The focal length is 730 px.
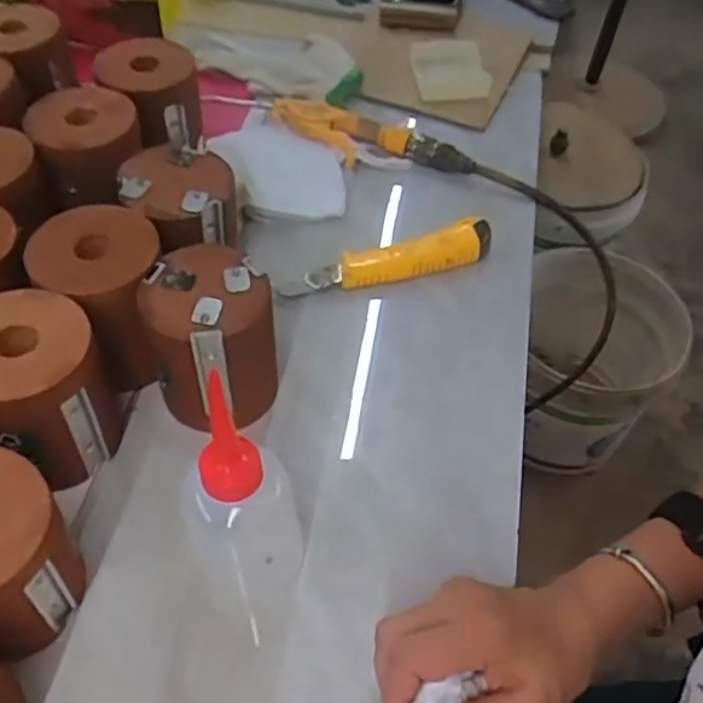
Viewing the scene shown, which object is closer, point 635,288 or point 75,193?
point 75,193

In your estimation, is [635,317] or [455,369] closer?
[455,369]

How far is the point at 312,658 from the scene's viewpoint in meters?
0.400

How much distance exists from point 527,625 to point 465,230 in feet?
1.092

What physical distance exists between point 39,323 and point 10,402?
5.1 centimetres

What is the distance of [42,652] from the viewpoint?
0.397 meters

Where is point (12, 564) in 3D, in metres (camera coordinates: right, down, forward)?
(-0.151, 0.095, 0.324)

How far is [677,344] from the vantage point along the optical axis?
1387 millimetres

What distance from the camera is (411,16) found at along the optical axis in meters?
0.819

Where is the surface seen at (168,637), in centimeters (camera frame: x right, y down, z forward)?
(-10.2, 15.9, 40.3)

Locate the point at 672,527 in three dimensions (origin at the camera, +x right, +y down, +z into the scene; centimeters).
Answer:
(17.6, 9.7, 39.9)

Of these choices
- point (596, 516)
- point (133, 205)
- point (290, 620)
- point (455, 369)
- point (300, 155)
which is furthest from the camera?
point (596, 516)

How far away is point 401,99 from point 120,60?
0.295 metres

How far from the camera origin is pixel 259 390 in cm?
46.9

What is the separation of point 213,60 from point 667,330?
99.0cm

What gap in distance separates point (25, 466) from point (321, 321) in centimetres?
25.3

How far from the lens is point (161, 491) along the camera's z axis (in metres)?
0.459

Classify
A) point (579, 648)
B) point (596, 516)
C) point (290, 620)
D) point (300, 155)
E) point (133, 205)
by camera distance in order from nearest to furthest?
point (579, 648)
point (290, 620)
point (133, 205)
point (300, 155)
point (596, 516)

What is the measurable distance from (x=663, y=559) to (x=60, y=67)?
59.6 cm

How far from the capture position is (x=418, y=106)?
743mm

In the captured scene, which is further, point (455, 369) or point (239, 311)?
point (455, 369)

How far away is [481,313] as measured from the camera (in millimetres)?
570

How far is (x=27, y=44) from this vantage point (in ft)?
1.952
